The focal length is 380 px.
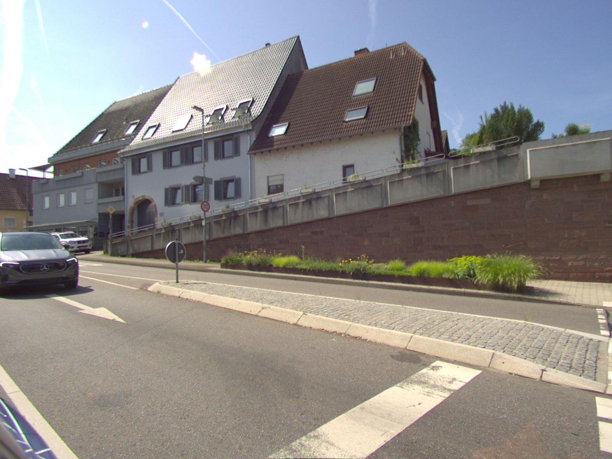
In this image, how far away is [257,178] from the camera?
81.8 feet

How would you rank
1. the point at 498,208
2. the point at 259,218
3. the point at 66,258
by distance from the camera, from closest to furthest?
1. the point at 66,258
2. the point at 498,208
3. the point at 259,218

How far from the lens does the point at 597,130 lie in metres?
11.7

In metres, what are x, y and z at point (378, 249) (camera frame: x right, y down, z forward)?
(3.06, 0.83, 15.90)

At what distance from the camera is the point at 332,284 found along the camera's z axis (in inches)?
510

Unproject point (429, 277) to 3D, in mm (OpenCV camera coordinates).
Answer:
(3837, 1452, 11734)

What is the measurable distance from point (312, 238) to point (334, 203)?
1920 mm

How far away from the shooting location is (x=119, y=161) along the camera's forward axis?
3521cm

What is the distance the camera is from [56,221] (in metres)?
36.7

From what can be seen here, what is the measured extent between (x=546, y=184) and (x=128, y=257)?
75.7 feet

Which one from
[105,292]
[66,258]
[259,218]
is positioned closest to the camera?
[105,292]

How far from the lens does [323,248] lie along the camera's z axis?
17313 millimetres

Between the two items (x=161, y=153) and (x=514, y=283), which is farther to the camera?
(x=161, y=153)

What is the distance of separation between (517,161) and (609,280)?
180 inches

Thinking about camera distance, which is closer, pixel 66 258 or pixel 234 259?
pixel 66 258

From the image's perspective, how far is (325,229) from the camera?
56.8 ft

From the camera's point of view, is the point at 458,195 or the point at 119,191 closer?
the point at 458,195

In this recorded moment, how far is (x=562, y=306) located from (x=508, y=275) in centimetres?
170

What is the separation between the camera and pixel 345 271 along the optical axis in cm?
1358

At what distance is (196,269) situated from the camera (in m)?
17.6

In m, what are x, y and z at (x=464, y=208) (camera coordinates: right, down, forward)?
(5.92, -0.77, 14.07)

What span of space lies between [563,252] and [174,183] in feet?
82.3

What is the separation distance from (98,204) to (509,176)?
32256 mm
